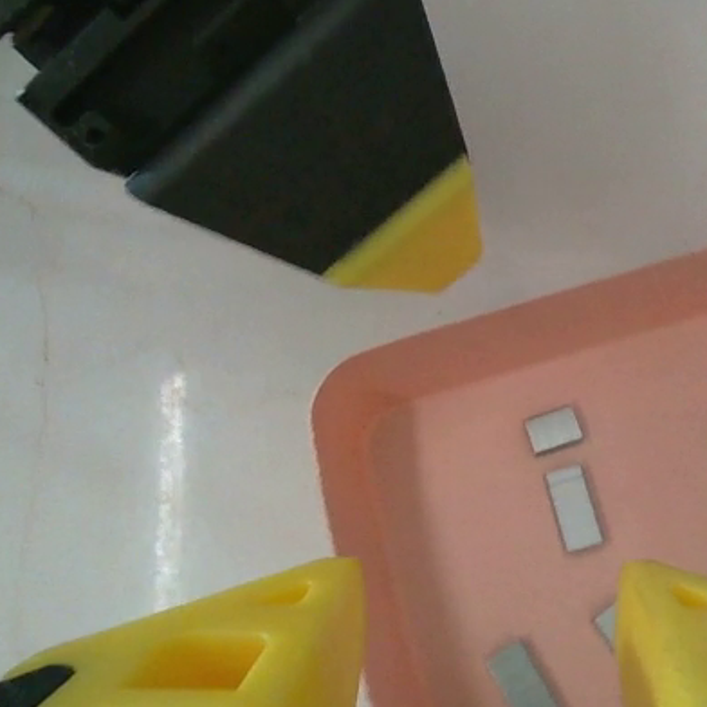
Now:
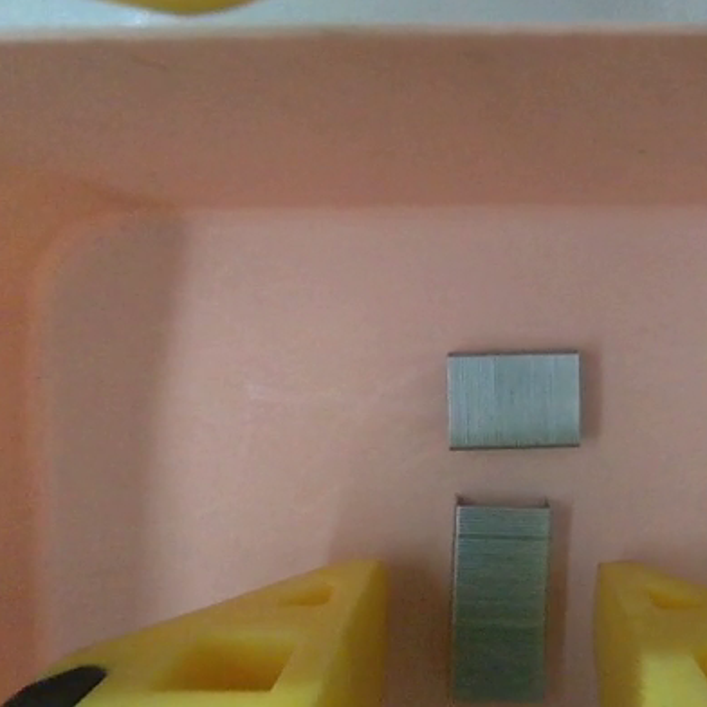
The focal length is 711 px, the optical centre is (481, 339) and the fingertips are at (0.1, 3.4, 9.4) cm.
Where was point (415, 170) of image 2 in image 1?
[498, 353]
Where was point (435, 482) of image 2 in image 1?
[534, 472]
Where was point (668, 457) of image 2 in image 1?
[617, 435]
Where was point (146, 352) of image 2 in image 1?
[409, 455]
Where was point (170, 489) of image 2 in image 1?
[430, 505]
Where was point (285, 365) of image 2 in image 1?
[463, 444]
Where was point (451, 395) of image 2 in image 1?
[530, 436]
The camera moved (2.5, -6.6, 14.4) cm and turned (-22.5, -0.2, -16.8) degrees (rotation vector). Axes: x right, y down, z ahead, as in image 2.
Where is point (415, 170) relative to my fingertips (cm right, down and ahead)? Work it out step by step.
Match in image 1: (498, 353)
Lens distortion: small
With the camera's turn undone = (498, 353) rotated by (22.5, 0.2, 16.8) degrees = (540, 70)
Disparity in x = 540 - 415 = 125 px
Pixels from centre = 540 - 481 = 59 px
Depth = (focal length * move right - pixels from centre * move ahead) / disparity = (711 * 2.5 - 59 * 14.4) / 125 = (1777.5 - 849.6) / 125 = 927.9 / 125 = 7.4 cm
Right of the camera = (x - centre x) * depth / focal length = (415 - 481) * 7.4 / 711 = -0.7 cm
Down from the camera = (y - centre y) * depth / focal length = (170 - 339) * 7.4 / 711 = -1.8 cm
Offset = (right, down, depth) - fingertips = (-0.7, -1.8, 7.4) - (0.1, 3.4, 9.4) = (-0.8, -5.2, -2.0) cm
Between the fingers? no
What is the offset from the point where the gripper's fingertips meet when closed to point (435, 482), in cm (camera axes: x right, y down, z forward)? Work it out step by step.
Match in image 1: (534, 472)
Lens distortion: small
With the camera's turn undone = (534, 472) rotated by (22.5, 0.2, 16.8) degrees = (537, 203)
Disparity in y = 203 - 482 = -279 px
Pixels from centre = 203 - 339 = -136 px
Depth = (focal length * move down - pixels from centre * move ahead) / disparity = (711 * (-6.6) - (-136) * 14.4) / (-279) = (-4692.6 - (-1958.4)) / (-279) = -2734.2 / (-279) = 9.8 cm
Right of the camera = (x - centre x) * depth / focal length = (435 - 481) * 9.8 / 711 = -0.6 cm
Down from the camera = (y - centre y) * depth / focal length = (482 - 339) * 9.8 / 711 = 2.0 cm
Offset = (right, down, depth) - fingertips = (-0.6, 2.0, 9.8) - (0.1, 3.4, 9.4) = (-0.7, -1.4, 0.4) cm
Between the fingers? maybe
